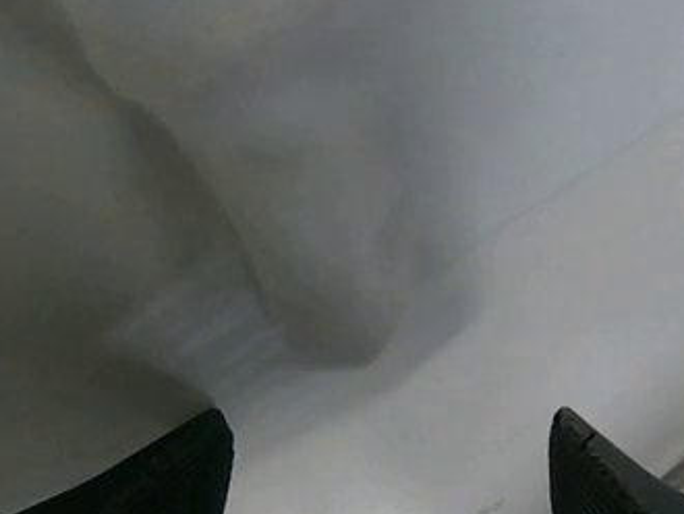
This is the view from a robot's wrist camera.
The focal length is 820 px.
Which has more distance from the camera: the surface at (506, 133) or the surface at (442, 479)? Format: JSON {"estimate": "surface at (442, 479)"}
How far back from the lens is the surface at (226, 372) in cm? Format: JSON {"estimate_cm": 14.3}
Which is further off, the surface at (270, 30) or the surface at (133, 432)? Format: JSON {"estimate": "surface at (133, 432)"}
Work out how far the surface at (226, 372) is from the surface at (506, 133). I need it in cm. Format: JSON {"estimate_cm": 6.5}
Give me the range from the camera to the surface at (260, 34). I need it in cm. Format: JSON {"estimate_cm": 11.0}
Depth estimate for the surface at (34, 133), please. I need it in cm. Format: JSON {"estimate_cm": 10.2}
